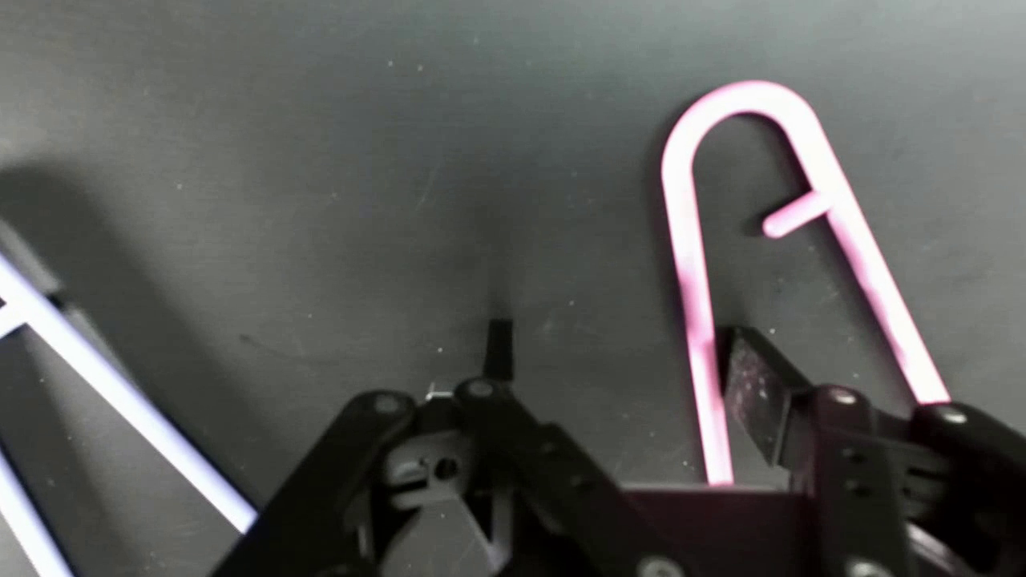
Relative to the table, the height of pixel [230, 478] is 0 cm.
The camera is 15 cm above the table.
